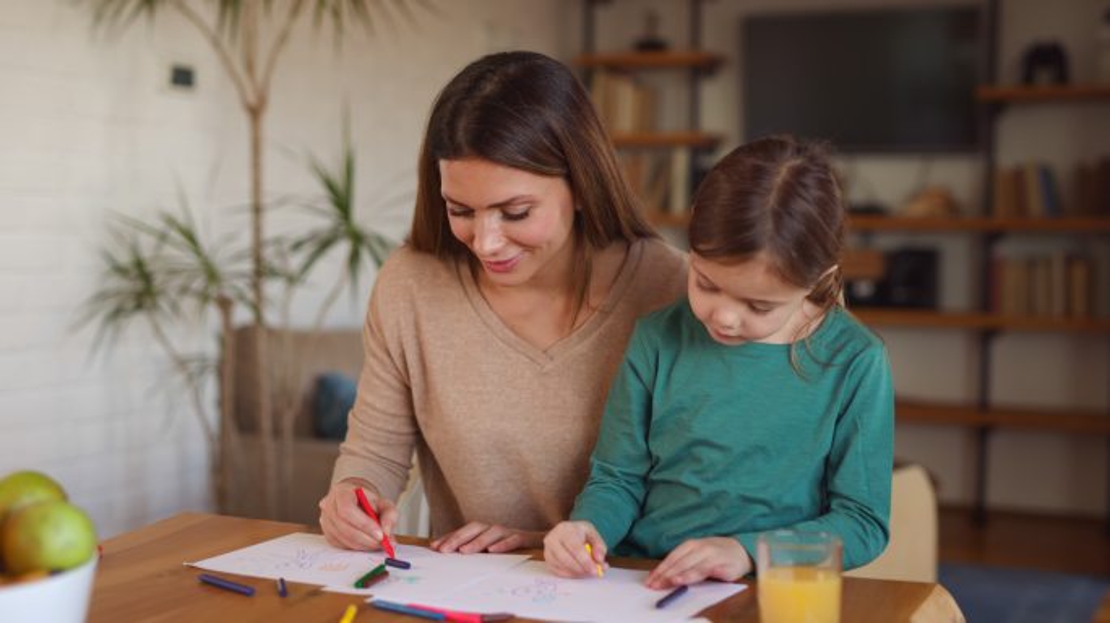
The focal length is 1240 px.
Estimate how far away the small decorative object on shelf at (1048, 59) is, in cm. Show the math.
Edge pixels: (1020, 63), (1069, 63)
True size ≈ 20.6 cm
Apparent size = 1069 − 1020 = 49 px
Depth = focal length × true size ÷ apparent size = 1240 × 20.6 ÷ 49 = 521.3 cm
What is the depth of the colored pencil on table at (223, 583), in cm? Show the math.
Edge pixels: (197, 576), (255, 593)
True size ≈ 6.1 cm
Apparent size = √((255 − 197)² + (593 − 576)²) = 60 px
Depth = focal length × true size ÷ apparent size = 1240 × 6.1 ÷ 60 = 126.1 cm
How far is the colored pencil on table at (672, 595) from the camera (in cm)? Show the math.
Edge pixels: (655, 608), (688, 585)
True size ≈ 3.8 cm
Apparent size = √((688 − 655)² + (608 − 585)²) = 40 px
Depth = focal length × true size ÷ apparent size = 1240 × 3.8 ÷ 40 = 117.8 cm
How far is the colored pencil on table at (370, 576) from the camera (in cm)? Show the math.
Edge pixels: (353, 587), (387, 566)
True size ≈ 4.1 cm
Apparent size = √((387 − 353)² + (587 − 566)²) = 40 px
Depth = focal length × true size ÷ apparent size = 1240 × 4.1 ÷ 40 = 127.1 cm
